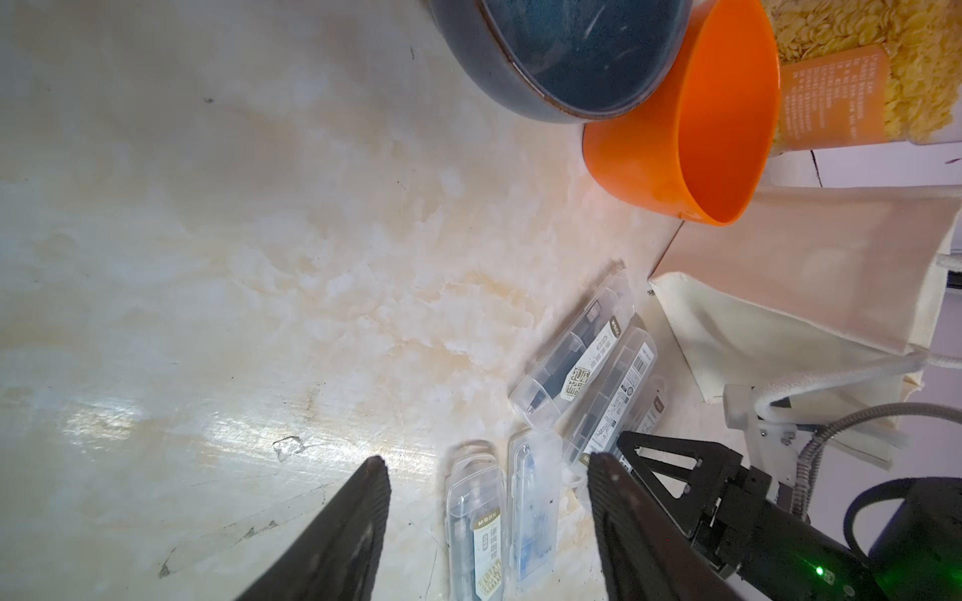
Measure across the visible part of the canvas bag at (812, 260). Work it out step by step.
Real size ≈ 13.2 cm
Edge pixels: (794, 188), (839, 367)
Size in pixels = sqrt((839 - 794)^2 + (367 - 188)^2) = 185 px
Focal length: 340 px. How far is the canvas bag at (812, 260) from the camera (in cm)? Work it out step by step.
Distance = focal length * real size / size in pixels = 340 * 13.2 / 185 = 24.3 cm
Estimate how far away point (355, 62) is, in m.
0.153
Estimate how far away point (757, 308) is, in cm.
24.8
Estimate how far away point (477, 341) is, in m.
0.220
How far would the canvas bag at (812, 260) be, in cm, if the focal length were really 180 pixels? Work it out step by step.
Distance = focal length * real size / size in pixels = 180 * 13.2 / 185 = 12.8 cm
